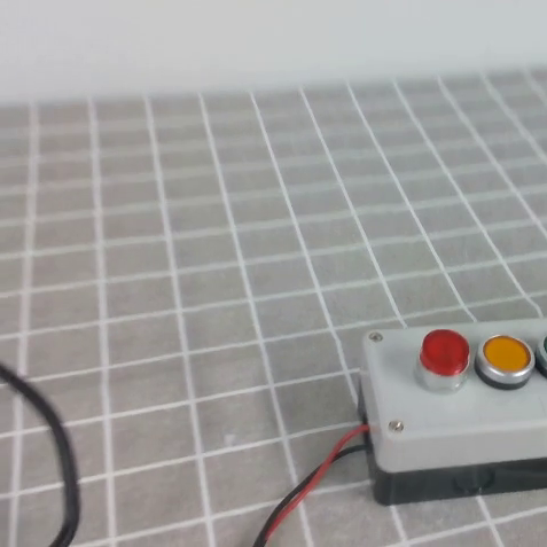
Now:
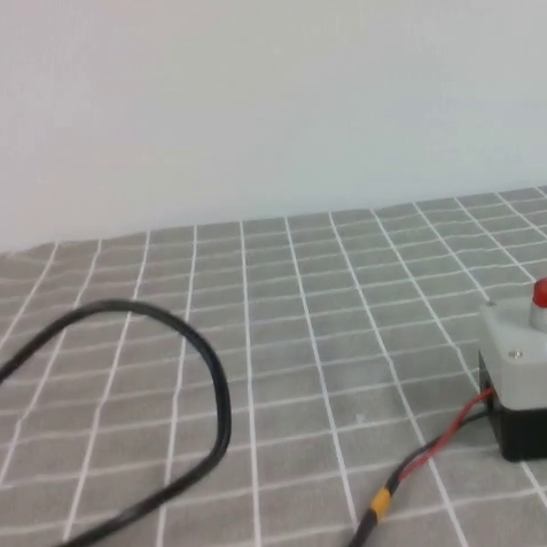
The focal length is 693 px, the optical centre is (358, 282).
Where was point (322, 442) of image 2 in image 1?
[187, 472]
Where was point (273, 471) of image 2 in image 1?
[132, 514]
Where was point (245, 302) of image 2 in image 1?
[100, 243]
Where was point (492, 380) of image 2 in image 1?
[370, 428]
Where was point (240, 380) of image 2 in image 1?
[93, 373]
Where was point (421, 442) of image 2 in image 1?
[292, 476]
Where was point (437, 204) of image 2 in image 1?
[328, 94]
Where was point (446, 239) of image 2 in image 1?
[334, 156]
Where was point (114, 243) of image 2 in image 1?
out of view
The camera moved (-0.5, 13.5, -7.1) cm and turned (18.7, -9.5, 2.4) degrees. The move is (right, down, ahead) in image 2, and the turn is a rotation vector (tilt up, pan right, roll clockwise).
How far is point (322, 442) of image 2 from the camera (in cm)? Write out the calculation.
Same point in image 1: (187, 472)
Lens distortion: small
With the camera's turn undone = (187, 472) rotated by (-18.7, 9.5, -2.4) degrees = (303, 746)
Disparity in y = 746 − 442 = 304 px
Pixels from centre = 746 − 282 = 464 px
Depth = (focal length × move down − pixels from centre × move ahead) / disparity = (693 × 13.5 − 464 × (-7.1)) / 304 = (9355.5 − (-3294.4)) / 304 = 12649.9 / 304 = 41.6 cm
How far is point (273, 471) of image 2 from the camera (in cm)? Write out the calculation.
Same point in image 1: (132, 514)
Lens distortion: small
With the camera's turn undone = (132, 514) rotated by (-18.7, 9.5, -2.4) degrees = (241, 800)
Disparity in y = 800 − 471 = 329 px
Pixels from centre = 800 − 282 = 518 px
Depth = (focal length × move down − pixels from centre × move ahead) / disparity = (693 × 13.5 − 518 × (-7.1)) / 329 = (9355.5 − (-3677.8)) / 329 = 13033.3 / 329 = 39.6 cm
